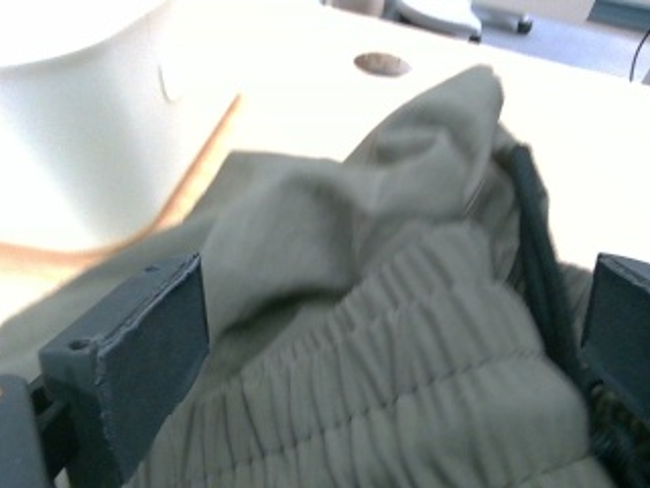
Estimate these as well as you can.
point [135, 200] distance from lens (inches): 8
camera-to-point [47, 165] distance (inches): 7
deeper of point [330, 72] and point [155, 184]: point [330, 72]
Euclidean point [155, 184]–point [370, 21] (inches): 12
